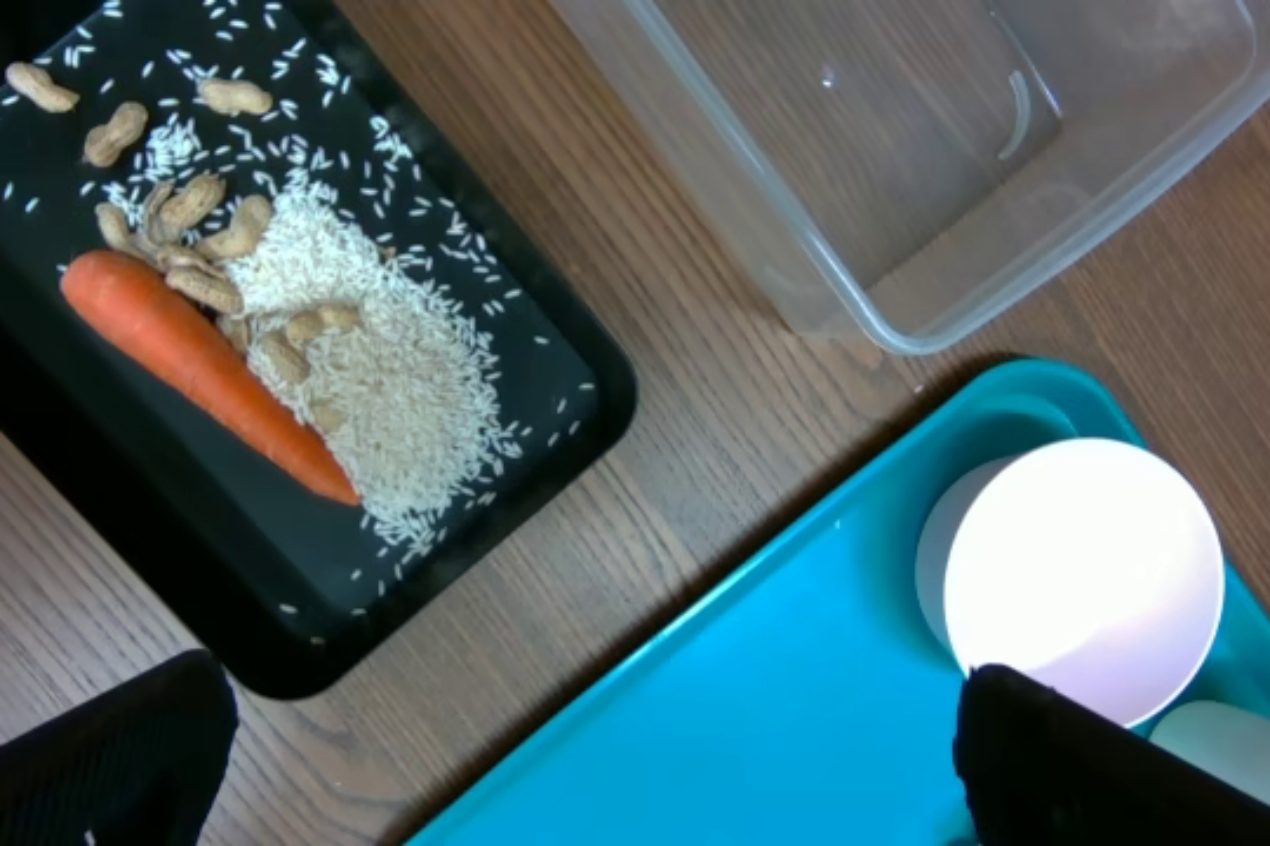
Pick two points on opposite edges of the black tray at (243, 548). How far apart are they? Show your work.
Physical span ≈ 19.5 cm
Edges: (12, 436), (408, 100)
Span in pixels = √((408 - 12)² + (436 - 100)²) = 519 px
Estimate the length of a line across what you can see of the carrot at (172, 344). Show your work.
Physical span ≈ 13.1 cm
Edges: (78, 258), (343, 502)
Span in pixels = √((343 - 78)² + (502 - 258)²) = 360 px
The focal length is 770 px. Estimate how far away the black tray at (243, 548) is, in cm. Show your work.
Depth = focal length · physical span / span in pixels = 770 · 19.5 / 519 = 28.9 cm
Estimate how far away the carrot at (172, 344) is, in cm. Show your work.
Depth = focal length · physical span / span in pixels = 770 · 13.1 / 360 = 28.0 cm
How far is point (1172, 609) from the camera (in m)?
0.313
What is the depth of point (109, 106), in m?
0.297
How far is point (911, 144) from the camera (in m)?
0.334
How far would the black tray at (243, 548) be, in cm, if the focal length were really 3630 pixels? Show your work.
Depth = focal length · physical span / span in pixels = 3630 · 19.5 / 519 = 136.4 cm
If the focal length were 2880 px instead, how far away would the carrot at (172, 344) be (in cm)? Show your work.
Depth = focal length · physical span / span in pixels = 2880 · 13.1 / 360 = 104.8 cm
